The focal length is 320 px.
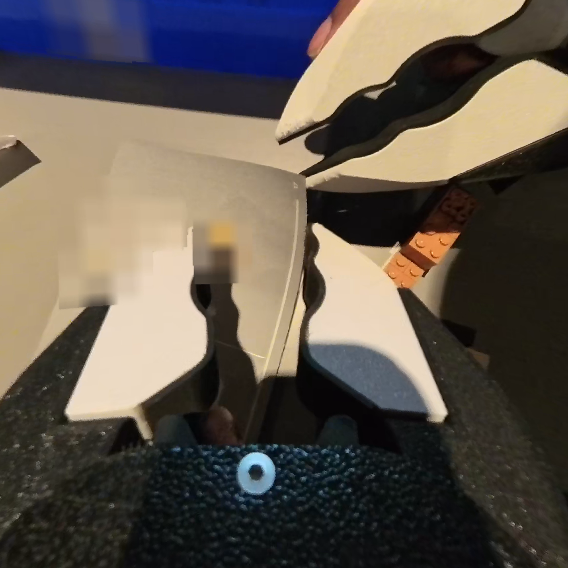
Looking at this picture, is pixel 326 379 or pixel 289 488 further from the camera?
pixel 326 379

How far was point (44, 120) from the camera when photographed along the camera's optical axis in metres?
0.188

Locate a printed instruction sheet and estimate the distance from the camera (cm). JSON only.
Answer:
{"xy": [251, 195], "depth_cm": 17.6}

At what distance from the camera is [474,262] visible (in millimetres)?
176

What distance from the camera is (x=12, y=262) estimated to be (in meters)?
0.177

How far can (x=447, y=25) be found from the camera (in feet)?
0.301

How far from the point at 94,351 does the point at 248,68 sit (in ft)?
0.615

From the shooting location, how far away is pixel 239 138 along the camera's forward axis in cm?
18.6

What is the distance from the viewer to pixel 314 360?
0.242ft

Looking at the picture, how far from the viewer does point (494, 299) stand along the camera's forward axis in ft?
0.568

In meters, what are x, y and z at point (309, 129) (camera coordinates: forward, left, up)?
(0.113, -0.009, 0.057)

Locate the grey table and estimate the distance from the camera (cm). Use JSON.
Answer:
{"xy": [3, 245], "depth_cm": 17.8}

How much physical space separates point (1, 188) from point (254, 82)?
0.172m

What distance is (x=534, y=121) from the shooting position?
0.349ft

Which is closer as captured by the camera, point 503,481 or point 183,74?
point 503,481

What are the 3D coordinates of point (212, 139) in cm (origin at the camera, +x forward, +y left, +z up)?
(18.6, 4.4, 8.9)

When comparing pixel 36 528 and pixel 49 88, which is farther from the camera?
pixel 49 88

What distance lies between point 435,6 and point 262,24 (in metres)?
0.094
